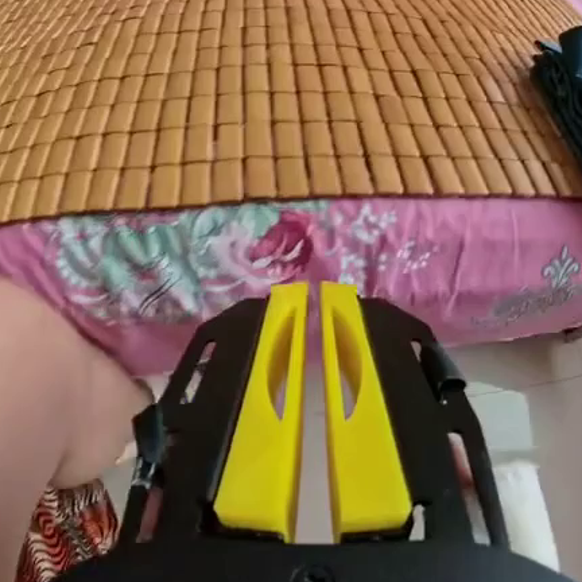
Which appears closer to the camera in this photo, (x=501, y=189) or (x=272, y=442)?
(x=272, y=442)

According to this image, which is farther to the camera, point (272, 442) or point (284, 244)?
point (284, 244)

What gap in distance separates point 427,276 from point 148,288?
0.237 metres

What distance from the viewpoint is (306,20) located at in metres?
0.400

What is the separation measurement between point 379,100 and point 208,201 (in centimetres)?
20.4

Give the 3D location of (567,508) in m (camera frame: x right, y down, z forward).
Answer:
(0.725, 0.584, 0.740)

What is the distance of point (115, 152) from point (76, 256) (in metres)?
0.099

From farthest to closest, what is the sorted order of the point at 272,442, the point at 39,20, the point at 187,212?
the point at 39,20, the point at 187,212, the point at 272,442

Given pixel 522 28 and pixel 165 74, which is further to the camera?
pixel 522 28

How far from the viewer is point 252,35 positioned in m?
0.381

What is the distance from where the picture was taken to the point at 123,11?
41.0cm

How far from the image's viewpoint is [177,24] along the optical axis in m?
0.391

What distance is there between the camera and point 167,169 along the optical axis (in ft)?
0.992

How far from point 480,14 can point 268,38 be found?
0.365 meters

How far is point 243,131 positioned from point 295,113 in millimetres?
54

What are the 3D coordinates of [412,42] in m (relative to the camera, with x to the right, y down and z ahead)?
(0.148, -0.310, 0.397)

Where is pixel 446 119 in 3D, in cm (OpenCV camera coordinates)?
(15.8, -17.6, 34.4)

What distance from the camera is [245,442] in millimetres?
71

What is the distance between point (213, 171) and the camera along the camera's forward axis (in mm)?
304

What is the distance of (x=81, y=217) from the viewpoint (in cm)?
28.6

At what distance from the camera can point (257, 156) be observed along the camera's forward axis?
311 mm

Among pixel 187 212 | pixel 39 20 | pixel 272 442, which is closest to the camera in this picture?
pixel 272 442

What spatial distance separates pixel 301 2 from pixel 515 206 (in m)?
0.383
